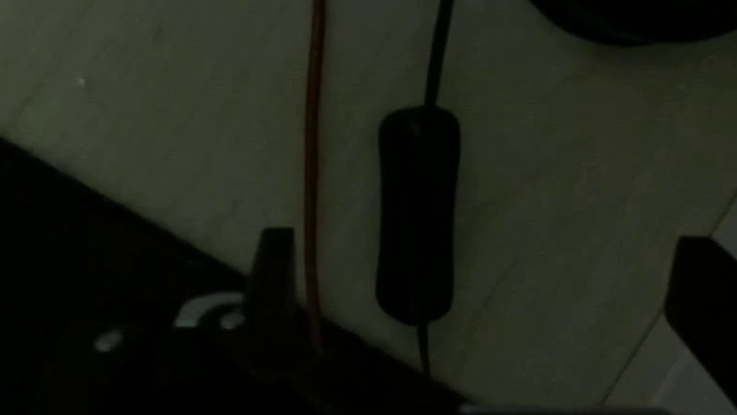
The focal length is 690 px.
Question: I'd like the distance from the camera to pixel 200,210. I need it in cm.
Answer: 18.5

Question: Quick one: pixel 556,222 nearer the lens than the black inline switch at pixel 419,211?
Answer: No.

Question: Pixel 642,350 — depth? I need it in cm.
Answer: 25.3

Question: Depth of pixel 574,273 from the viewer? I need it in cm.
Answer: 23.6

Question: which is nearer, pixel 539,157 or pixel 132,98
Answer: pixel 132,98

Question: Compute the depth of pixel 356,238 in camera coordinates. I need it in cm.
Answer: 20.4

